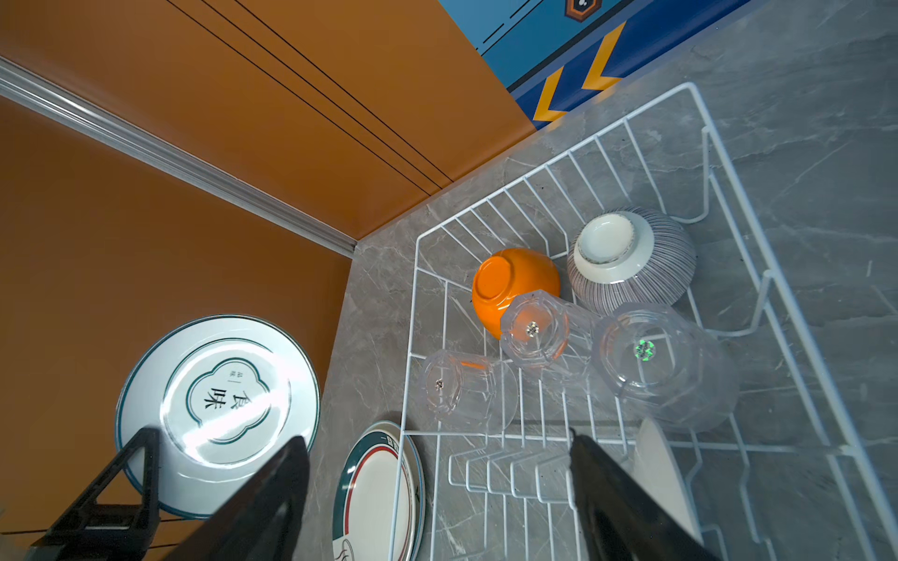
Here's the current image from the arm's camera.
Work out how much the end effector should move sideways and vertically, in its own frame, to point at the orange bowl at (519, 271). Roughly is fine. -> It's 10 cm right and 7 cm down in the gripper's frame.
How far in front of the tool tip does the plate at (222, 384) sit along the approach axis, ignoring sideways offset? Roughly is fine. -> 18 cm ahead.
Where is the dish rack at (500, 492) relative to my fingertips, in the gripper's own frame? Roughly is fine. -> Measured from the fingertips in the gripper frame, the dish rack at (500, 492) lies 7 cm right, 28 cm down and 15 cm forward.
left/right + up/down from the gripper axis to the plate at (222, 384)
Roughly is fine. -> The sideways and vertical offset from the gripper's axis to the plate at (222, 384) is 22 cm left and 15 cm down.
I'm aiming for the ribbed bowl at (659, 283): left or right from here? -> Right for the ribbed bowl at (659, 283).
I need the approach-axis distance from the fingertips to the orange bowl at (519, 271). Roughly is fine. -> Around 26 cm to go.
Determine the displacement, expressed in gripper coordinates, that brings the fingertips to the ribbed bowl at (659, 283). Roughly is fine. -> The TCP reaches the ribbed bowl at (659, 283) after a tool-frame translation of 19 cm right, 4 cm down and 17 cm forward.
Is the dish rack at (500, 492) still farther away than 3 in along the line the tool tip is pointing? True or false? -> True
